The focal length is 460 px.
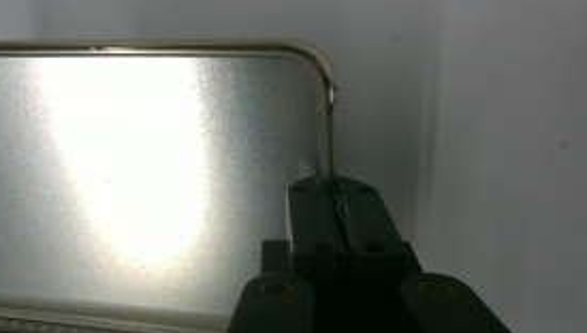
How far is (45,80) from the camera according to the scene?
0.094 meters

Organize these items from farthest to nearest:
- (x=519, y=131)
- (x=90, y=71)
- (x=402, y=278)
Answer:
(x=519, y=131) > (x=90, y=71) > (x=402, y=278)

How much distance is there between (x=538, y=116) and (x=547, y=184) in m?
0.018

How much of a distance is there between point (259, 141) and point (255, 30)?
0.066 meters

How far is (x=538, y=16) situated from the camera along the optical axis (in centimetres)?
11.4

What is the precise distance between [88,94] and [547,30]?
10.7 cm

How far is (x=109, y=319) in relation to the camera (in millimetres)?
114

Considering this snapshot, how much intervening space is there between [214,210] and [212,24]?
7.7 centimetres

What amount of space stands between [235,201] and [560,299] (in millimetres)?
94

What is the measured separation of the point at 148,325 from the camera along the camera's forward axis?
0.112 meters

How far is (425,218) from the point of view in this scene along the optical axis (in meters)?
0.135

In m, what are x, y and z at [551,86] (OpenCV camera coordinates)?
(0.064, -0.020, 0.116)

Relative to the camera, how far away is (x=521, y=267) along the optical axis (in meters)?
0.127

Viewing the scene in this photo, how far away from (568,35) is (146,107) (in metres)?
0.099

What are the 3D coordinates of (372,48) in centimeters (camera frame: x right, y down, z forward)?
(2.2, -3.3, 13.1)

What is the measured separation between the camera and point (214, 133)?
0.092 m

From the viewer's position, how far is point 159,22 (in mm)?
159

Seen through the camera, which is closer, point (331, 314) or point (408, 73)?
point (331, 314)

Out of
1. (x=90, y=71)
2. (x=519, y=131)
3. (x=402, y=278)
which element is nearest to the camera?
(x=402, y=278)

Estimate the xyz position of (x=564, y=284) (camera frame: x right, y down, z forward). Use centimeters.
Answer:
(7.3, 3.2, 12.3)

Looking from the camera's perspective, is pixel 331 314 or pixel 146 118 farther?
pixel 146 118

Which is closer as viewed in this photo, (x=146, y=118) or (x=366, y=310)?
(x=366, y=310)

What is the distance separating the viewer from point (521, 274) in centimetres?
12.7
